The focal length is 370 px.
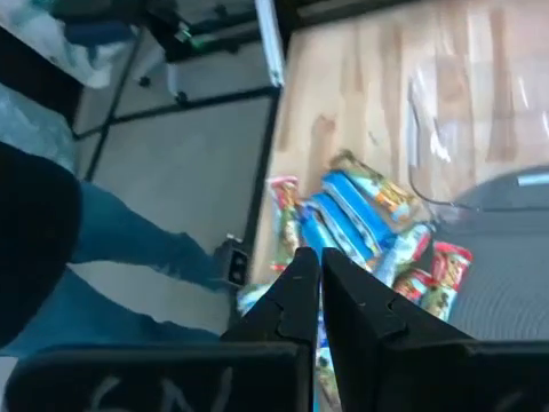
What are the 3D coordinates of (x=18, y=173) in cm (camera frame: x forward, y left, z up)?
(66.2, 44.4, 5.7)

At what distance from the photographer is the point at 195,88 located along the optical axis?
2.070m

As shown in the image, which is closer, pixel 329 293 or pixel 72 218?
pixel 329 293

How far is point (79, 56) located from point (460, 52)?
2.652m

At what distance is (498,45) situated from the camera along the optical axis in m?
0.461

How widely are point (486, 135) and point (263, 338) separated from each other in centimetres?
45.6

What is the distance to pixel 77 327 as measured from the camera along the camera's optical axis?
72.2cm

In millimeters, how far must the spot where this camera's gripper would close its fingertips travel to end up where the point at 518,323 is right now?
333

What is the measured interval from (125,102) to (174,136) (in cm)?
59.0

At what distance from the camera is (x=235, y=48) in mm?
693

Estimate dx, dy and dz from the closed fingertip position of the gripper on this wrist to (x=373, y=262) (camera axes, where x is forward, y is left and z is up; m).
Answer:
(0.298, -0.094, -0.045)

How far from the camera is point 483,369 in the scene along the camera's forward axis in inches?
1.36

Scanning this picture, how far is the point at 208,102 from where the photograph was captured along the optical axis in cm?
197.9

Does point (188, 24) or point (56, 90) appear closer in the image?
point (188, 24)

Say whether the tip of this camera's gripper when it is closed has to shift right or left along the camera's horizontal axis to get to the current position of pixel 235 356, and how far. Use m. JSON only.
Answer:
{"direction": "left", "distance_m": 0.019}

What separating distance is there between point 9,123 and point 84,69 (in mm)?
759

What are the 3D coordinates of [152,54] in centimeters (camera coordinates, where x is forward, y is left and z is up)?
(229.1, 74.1, 92.7)

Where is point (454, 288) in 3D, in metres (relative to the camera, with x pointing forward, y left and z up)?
(0.362, -0.179, -0.082)

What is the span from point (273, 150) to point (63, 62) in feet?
7.924

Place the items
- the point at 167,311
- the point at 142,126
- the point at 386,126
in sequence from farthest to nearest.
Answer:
the point at 142,126 > the point at 167,311 > the point at 386,126

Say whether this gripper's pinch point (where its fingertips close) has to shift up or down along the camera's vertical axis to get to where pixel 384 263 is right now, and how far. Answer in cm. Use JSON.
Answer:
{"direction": "down", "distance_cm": 4.4}

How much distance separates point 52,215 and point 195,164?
1.167m

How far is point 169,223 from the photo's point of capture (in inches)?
69.33

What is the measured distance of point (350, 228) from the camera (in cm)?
43.3

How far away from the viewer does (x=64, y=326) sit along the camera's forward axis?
2.301 feet

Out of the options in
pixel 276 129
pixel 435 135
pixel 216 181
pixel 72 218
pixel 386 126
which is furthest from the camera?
pixel 216 181

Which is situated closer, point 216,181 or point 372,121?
point 372,121
